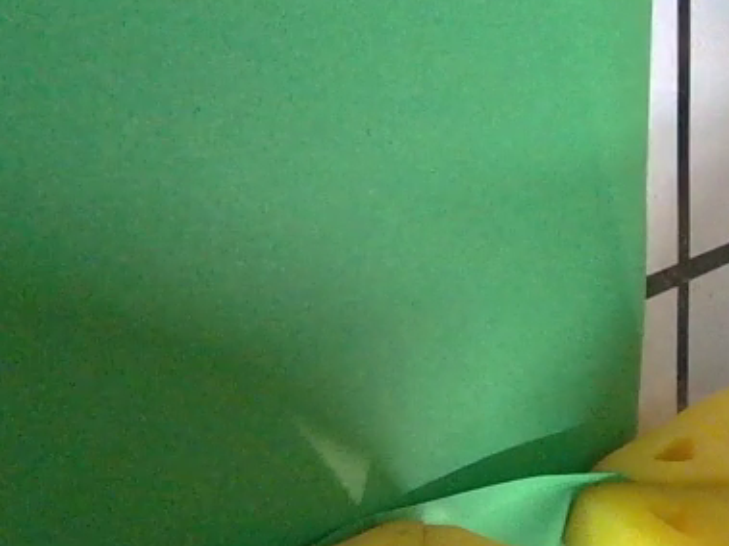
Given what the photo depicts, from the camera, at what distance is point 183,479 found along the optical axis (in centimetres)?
7.4

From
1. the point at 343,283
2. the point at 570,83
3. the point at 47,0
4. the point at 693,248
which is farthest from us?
the point at 693,248

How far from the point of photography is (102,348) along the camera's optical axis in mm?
68

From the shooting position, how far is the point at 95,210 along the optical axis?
0.216ft

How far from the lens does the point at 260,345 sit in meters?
0.078

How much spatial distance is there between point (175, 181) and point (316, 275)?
0.018 metres

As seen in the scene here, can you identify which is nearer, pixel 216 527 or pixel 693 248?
pixel 216 527

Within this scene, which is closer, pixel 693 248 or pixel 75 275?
pixel 75 275

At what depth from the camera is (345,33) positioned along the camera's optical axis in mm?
80

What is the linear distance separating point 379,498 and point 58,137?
0.054 metres

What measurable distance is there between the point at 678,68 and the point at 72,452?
10.5 centimetres

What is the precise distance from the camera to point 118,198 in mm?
67

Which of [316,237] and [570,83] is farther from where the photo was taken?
[570,83]

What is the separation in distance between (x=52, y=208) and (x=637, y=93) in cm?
8.7

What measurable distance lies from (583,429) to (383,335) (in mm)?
44

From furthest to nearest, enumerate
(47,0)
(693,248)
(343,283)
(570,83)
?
(693,248) → (570,83) → (343,283) → (47,0)

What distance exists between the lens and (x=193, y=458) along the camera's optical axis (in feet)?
0.244

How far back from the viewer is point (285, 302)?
7.9cm

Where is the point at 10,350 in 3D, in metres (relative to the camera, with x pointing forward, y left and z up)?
(0.063, 0.029, -0.006)

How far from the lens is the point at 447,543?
83 mm

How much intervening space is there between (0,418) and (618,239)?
88 millimetres

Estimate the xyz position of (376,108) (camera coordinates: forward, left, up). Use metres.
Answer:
(0.083, -0.001, 0.018)

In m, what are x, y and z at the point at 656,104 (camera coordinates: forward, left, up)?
(0.118, -0.046, 0.027)
